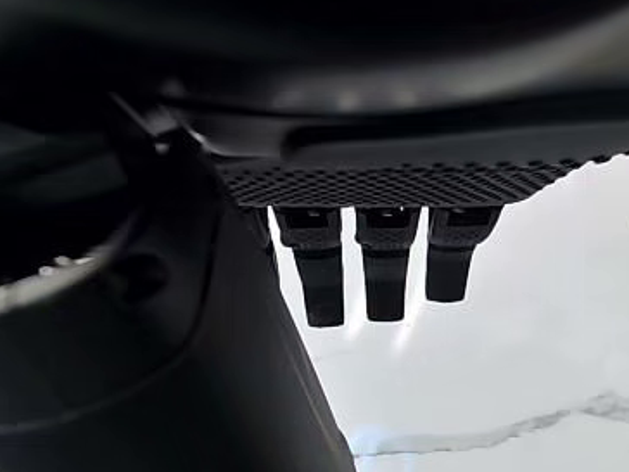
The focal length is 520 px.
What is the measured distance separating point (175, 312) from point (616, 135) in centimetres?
6.0

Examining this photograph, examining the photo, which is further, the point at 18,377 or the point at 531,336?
the point at 531,336

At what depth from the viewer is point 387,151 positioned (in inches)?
2.57

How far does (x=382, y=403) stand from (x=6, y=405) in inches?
15.40

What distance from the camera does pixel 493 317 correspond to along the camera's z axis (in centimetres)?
38.2

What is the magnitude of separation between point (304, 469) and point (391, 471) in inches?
14.64

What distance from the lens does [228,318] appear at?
0.191 feet

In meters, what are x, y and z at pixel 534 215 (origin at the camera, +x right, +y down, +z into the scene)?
(0.166, -0.016, 0.381)

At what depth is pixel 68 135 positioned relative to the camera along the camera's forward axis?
0.052 metres

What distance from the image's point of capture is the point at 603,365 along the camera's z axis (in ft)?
1.109

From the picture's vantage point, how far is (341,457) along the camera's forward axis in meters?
0.079

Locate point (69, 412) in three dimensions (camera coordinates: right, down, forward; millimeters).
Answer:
(-23, 17, 51)

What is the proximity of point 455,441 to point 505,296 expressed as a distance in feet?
0.385

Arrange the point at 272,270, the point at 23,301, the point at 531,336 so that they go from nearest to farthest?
the point at 23,301
the point at 272,270
the point at 531,336

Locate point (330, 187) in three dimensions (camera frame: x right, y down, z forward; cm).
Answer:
(0.3, -0.8, 8.4)

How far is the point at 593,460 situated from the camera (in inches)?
12.97

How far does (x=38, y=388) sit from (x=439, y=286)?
150 mm

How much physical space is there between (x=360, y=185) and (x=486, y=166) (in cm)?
2.0

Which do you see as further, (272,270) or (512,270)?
(512,270)

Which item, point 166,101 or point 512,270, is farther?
point 512,270

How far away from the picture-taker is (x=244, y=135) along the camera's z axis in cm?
6.1

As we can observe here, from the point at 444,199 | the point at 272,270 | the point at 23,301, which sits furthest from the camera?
the point at 444,199

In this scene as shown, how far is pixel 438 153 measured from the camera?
6.7 centimetres
